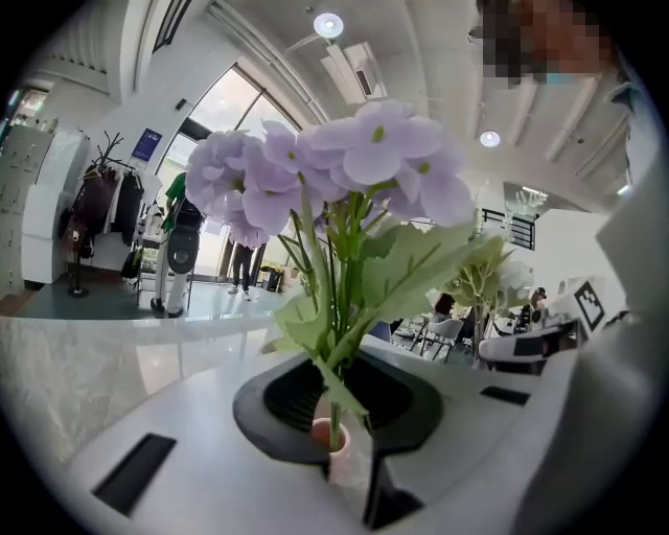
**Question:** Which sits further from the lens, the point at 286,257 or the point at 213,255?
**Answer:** The point at 286,257

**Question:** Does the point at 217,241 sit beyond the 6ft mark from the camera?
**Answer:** Yes

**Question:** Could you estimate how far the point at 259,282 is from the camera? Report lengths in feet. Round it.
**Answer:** Approx. 13ft

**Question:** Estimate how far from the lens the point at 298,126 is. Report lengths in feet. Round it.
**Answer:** Approx. 12ft

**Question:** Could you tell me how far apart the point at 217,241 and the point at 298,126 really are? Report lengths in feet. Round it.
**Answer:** Approx. 13ft

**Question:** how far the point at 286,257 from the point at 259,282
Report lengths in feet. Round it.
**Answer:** Approx. 4ft

